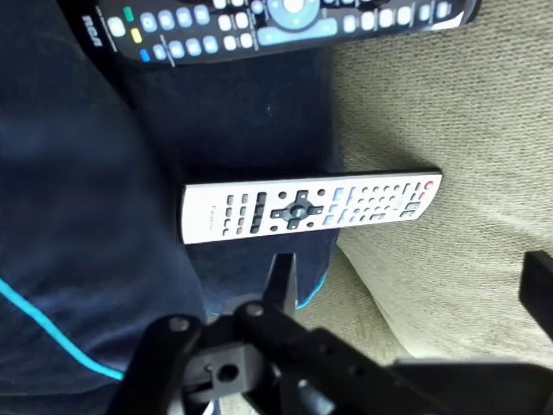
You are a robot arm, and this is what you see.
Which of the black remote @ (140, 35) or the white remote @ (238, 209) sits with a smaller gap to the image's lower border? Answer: the white remote
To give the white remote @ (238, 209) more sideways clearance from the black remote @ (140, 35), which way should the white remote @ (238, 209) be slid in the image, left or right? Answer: right
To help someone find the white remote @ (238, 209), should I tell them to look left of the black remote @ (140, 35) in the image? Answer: no
